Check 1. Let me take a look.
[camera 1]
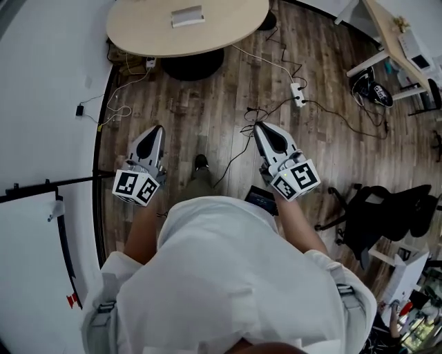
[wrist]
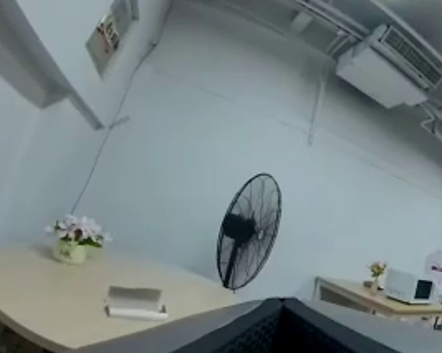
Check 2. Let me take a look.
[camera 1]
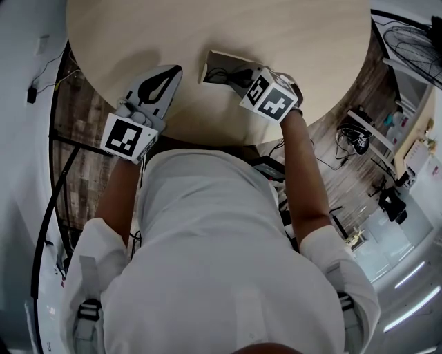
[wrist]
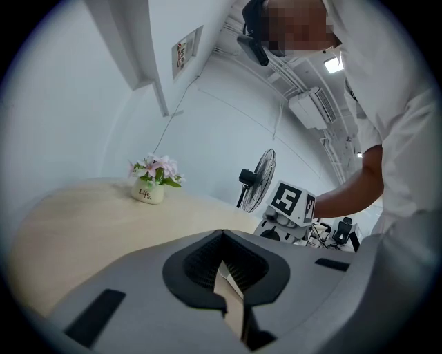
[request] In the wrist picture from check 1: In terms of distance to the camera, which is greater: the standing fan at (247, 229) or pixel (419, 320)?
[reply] pixel (419, 320)
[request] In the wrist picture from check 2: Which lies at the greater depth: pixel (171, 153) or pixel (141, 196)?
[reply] pixel (171, 153)
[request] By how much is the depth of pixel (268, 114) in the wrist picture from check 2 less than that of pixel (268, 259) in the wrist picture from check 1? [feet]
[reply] 1.5 ft
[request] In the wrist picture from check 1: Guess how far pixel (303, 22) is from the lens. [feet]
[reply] 7.6 ft
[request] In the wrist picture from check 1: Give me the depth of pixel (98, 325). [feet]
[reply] 1.8 ft
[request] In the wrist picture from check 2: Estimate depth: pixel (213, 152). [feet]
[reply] 5.4 ft
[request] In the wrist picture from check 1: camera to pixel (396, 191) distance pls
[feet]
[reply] 8.9 ft
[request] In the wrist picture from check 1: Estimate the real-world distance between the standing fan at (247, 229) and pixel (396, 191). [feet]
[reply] 7.6 ft
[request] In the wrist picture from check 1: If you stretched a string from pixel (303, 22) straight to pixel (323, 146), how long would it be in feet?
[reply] 4.6 ft
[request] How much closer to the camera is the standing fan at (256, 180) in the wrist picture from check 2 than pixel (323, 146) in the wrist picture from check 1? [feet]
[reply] 4.6 ft
